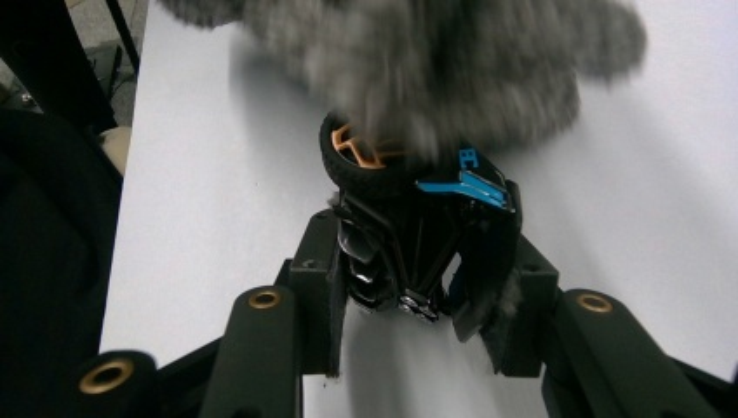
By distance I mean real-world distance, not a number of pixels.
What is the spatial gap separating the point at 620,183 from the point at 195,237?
0.158 metres

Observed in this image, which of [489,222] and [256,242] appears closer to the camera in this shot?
[489,222]

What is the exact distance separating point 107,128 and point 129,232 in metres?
0.369

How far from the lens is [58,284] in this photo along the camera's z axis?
0.196 m

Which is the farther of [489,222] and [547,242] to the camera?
[547,242]

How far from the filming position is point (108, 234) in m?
0.222

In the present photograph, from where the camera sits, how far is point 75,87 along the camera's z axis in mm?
375

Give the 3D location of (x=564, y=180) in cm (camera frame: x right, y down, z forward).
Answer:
(7.4, -1.1, 14.2)

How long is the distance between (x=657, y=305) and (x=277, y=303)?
121 mm

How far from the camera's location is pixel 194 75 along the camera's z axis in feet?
0.583

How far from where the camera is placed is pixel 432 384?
110 mm

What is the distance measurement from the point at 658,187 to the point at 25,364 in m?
0.285

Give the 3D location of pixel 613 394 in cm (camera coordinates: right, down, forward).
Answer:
(2.8, 2.1, 4.3)

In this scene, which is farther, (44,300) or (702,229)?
(44,300)

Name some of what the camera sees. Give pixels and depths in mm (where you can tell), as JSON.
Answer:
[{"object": "small black toy car", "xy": [409, 229], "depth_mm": 79}, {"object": "blurred sock", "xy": [436, 60]}]

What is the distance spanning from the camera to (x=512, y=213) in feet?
0.234

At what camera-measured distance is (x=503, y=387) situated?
10.8cm

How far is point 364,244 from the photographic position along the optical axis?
0.263 ft
